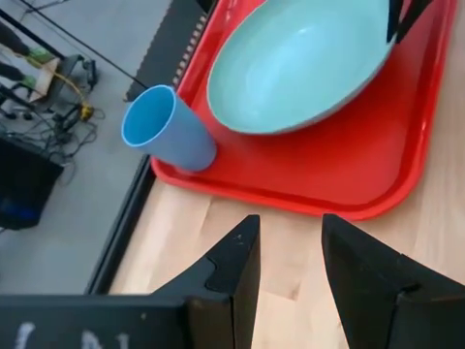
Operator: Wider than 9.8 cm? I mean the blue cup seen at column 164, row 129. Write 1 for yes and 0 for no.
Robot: 0
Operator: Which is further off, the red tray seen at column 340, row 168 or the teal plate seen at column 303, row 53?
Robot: the teal plate
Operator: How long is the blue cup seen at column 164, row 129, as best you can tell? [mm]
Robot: Looks like 114 mm.
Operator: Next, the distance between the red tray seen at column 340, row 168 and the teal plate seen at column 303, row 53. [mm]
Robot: approx 177 mm
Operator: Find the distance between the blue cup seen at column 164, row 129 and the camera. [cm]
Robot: It's about 32.1 cm away.
